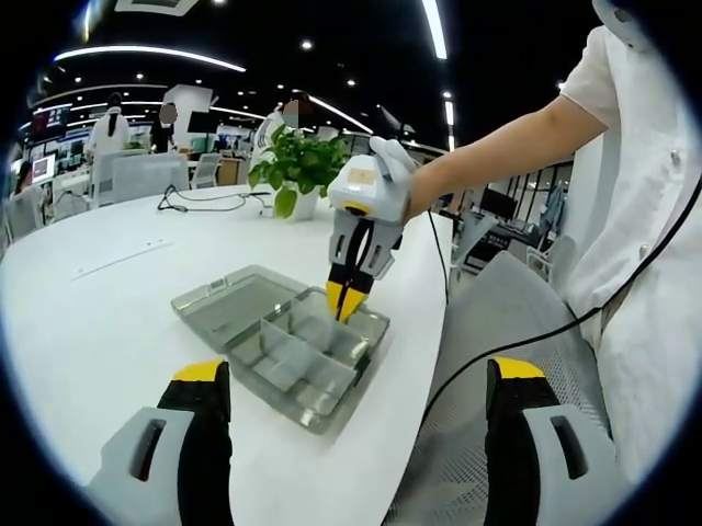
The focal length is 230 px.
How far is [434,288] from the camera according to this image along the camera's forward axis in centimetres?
49.2

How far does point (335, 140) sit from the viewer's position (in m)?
0.66

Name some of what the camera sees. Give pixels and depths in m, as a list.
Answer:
- box [291, 399]: 0.151 m

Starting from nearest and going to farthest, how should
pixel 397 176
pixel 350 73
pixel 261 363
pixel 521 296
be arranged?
1. pixel 397 176
2. pixel 261 363
3. pixel 521 296
4. pixel 350 73

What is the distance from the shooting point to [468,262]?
280.2 centimetres

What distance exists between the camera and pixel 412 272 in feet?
1.80

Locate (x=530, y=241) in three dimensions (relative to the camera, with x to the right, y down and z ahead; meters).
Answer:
(2.176, -0.253, 2.290)

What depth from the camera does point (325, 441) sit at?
15.6cm

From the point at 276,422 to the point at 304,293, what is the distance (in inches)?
6.60

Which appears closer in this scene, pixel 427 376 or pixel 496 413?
pixel 496 413

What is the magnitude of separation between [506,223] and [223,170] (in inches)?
198.98

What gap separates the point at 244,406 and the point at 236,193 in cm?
101.5

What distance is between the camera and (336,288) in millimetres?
258

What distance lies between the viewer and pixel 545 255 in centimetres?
190.0

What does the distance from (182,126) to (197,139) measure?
1.70 m

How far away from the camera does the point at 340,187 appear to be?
19.3 centimetres

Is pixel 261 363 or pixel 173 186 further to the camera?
pixel 173 186

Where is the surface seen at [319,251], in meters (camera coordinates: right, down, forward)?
(-0.086, -0.024, 0.537)
